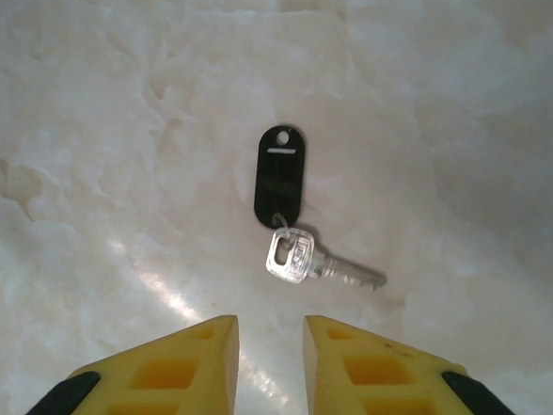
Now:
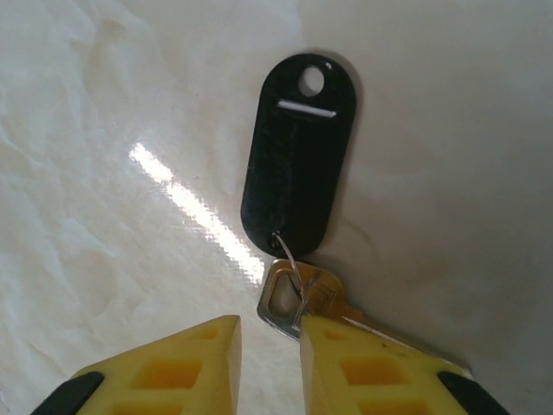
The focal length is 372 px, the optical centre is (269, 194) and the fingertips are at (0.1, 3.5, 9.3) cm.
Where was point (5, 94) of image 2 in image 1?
[102, 163]
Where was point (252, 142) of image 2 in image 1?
[256, 172]
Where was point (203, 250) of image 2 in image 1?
[229, 236]
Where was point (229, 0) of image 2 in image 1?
[240, 104]
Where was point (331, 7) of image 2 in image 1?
[288, 105]
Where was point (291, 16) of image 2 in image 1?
[270, 110]
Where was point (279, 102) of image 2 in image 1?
[268, 149]
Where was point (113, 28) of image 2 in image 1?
[176, 122]
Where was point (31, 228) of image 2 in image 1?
[110, 247]
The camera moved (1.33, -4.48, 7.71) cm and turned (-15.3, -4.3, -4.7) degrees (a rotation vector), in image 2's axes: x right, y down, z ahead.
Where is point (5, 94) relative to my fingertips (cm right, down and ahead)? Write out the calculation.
In image 1: (102, 163)
Lens distortion: small
Without the rotation = (102, 163) rotated by (15.3, 4.3, 4.7) degrees = (132, 48)
Parallax in x = 132 − 5 = 127 px
Pixels from centre = 132 − 269 = -137 px
Depth = (focal length × move right − pixels from centre × move ahead) / parallax = (372 × 1.33 − (-137) × 7.71) / 127 = (494.76 − (-1056.27)) / 127 = 1551.03 / 127 = 12.2 cm
Right of the camera ≈ -8.8 cm
Down from the camera ≈ -3.3 cm
From the fingertips = (right, down, depth) − fingertips = (-8.8, -3.3, 12.2) − (0.1, 3.5, 9.3) = (-8.9, -6.8, 2.9) cm
Between the fingers? no
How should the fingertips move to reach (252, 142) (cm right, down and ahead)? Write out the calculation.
In image 1: (256, 172)
Lens distortion: small
Without the rotation = (256, 172) rotated by (15.3, 4.3, 4.7) degrees = (290, 68)
Parallax in y = 68 − 142 = -74 px
Pixels from centre = 68 − 194 = -126 px
Depth = (focal length × move down − pixels from centre × move ahead) / parallax = (372 × (-4.48) − (-126) × 7.71) / (-74) = (-1666.56 − (-971.46)) / (-74) = -695.1 / (-74) = 9.4 cm
Right of the camera = (x − centre x) × depth / focal length = (252 − 269) × 9.4 / 372 = -0.4 cm
Down from the camera = (y − centre y) × depth / focal length = (142 − 194) × 9.4 / 372 = -1.3 cm
From the fingertips = (right, down, depth) − fingertips = (-0.4, -1.3, 9.4) − (0.1, 3.5, 9.3) = (-0.5, -4.8, 0.1) cm
Between the fingers? no
